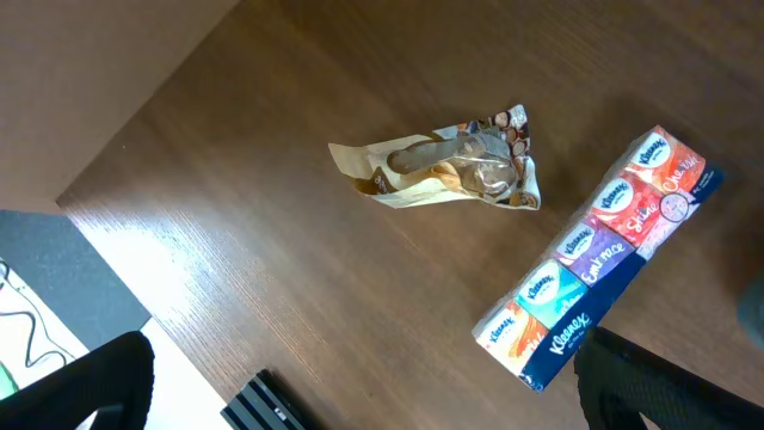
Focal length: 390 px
### how far away is the crumpled snack bag located at (x=448, y=173) from the tissue pack located at (x=603, y=250)
(in cm) Return JSON.
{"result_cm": 15.9}

### Grasp planning: width of the tissue pack located at (x=603, y=250)? (in cm) Return JSON.
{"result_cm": 7.0}

### Could you estimate how far the crumpled snack bag located at (x=448, y=173) is from the camera? (in cm) Return JSON.
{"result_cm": 38.6}

### What distance separates the tissue pack located at (x=603, y=250) from the camera? (in cm) Return JSON.
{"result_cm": 35.2}

### What is the longest dimension of the tissue pack located at (x=603, y=250)? (in cm) Return JSON.
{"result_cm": 26.3}

